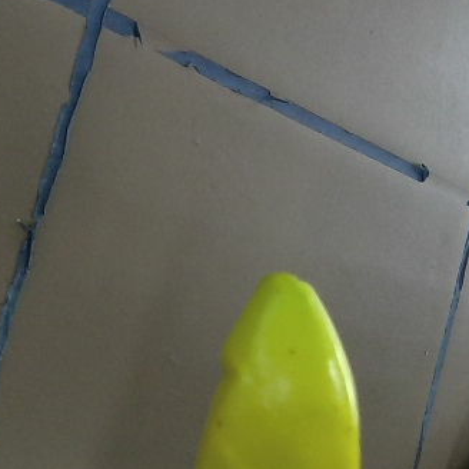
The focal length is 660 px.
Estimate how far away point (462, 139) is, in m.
0.551
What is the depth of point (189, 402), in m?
0.396
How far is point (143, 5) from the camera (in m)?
0.344
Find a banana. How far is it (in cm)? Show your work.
Position in the image: (279, 459)
Edge pixels: (213, 402), (356, 402)
Apparent size = 356 − 213 = 143 px
Actual size ≈ 3.0 cm
Distance = focal length × actual size ÷ apparent size = 660 × 3.0 ÷ 143 = 13.8 cm
